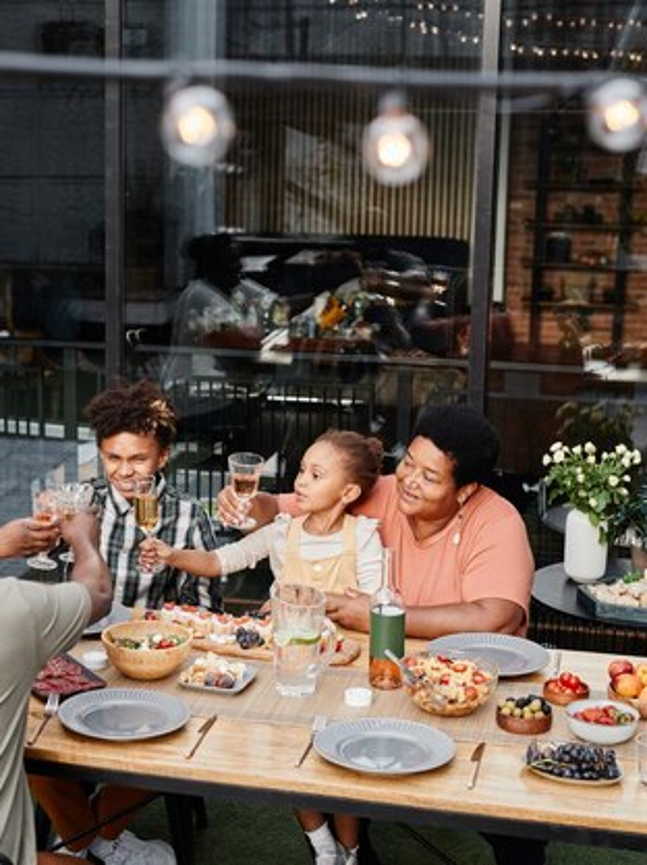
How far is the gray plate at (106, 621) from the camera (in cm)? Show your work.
Edge pixels: (84, 635), (119, 602)
Real span ≈ 11.5 cm
Span in pixels = √((119 − 84)² + (635 − 602)²) = 48 px
Focal length ≈ 1600 px
Depth = focal length × real span / span in pixels = 1600 × 11.5 / 48 = 383.3 cm
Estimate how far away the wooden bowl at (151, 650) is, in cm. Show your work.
Edge pixels: (102, 645), (192, 645)
Real span ≈ 19.1 cm
Span in pixels = 192 − 102 = 90 px
Depth = focal length × real span / span in pixels = 1600 × 19.1 / 90 = 339.6 cm
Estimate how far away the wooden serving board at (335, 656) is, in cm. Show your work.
Edge pixels: (193, 649), (362, 649)
Real span ≈ 37.9 cm
Span in pixels = 362 − 193 = 169 px
Depth = focal length × real span / span in pixels = 1600 × 37.9 / 169 = 358.8 cm
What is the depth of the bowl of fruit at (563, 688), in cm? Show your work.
Edge pixels: (542, 688), (589, 688)
Real span ≈ 9.8 cm
Span in pixels = 589 − 542 = 47 px
Depth = focal length × real span / span in pixels = 1600 × 9.8 / 47 = 333.6 cm
